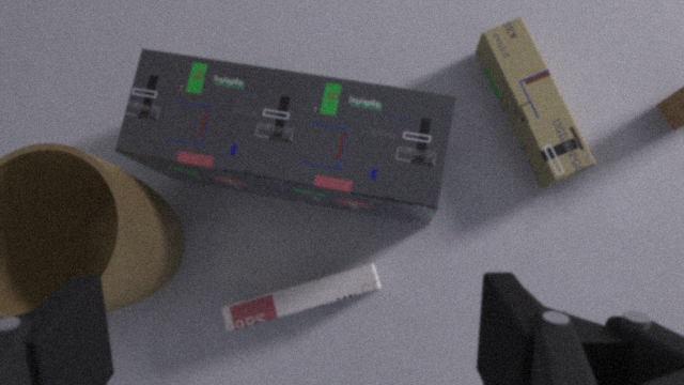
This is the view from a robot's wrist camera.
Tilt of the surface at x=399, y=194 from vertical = 89 deg
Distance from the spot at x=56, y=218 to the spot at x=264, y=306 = 13.1 centimeters
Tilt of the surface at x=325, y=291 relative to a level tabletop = 0 deg
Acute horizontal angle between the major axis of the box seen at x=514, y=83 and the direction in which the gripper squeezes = 69 deg
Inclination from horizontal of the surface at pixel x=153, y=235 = 88 deg
